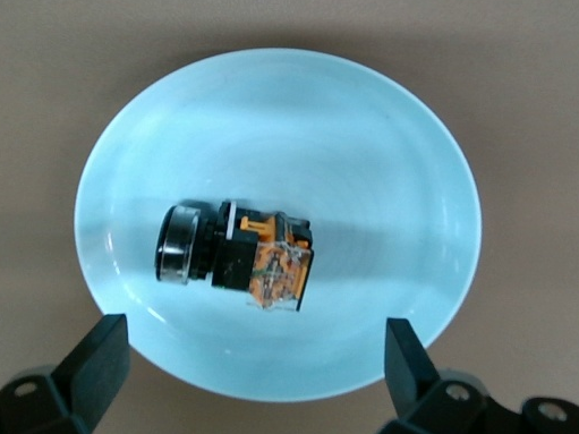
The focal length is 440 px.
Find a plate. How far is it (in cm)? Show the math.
Pixel: (300, 133)
Opposite edges: (75, 224), (479, 224)
Size in the image = 479 − 75 = 404 px
Real size ≈ 18.0 cm
Distance = focal length × real size / size in the image = 440 × 18.0 / 404 = 19.6 cm
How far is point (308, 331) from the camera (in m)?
0.236
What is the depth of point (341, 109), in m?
0.192
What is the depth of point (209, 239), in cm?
18.8
